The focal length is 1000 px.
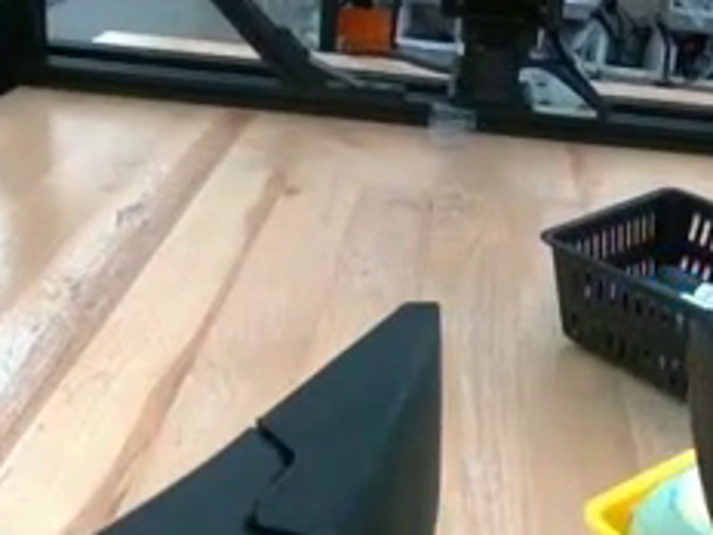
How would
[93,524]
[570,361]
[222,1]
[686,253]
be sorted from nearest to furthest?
[93,524], [570,361], [686,253], [222,1]

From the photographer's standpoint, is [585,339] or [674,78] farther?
[674,78]

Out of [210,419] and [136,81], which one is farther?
[136,81]

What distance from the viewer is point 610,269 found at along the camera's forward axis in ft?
1.374

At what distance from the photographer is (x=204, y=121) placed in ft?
2.366

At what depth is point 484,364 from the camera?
448mm

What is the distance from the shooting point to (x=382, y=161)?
0.672 metres

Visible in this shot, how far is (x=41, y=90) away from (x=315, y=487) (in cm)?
74.3

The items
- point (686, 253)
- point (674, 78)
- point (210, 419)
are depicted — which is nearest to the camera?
point (210, 419)

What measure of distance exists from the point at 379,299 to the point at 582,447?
140mm

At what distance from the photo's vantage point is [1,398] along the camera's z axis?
16.11 inches

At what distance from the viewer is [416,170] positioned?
2.160 ft

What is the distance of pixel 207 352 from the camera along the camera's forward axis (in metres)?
0.446

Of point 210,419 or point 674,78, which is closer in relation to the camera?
point 210,419

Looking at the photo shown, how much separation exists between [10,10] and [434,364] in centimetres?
72.3

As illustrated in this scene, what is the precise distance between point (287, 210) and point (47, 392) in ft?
0.689

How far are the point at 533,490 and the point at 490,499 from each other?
18 mm

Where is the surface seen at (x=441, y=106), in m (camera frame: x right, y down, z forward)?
(0.064, -0.120, 0.730)

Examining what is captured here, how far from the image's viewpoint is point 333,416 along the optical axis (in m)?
0.078

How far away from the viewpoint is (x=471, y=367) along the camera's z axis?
17.52 inches

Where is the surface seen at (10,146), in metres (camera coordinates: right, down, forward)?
(-0.216, -0.078, 0.652)

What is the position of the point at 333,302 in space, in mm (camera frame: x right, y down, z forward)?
(-10, 16, 492)

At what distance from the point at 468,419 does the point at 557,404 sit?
4.1 cm
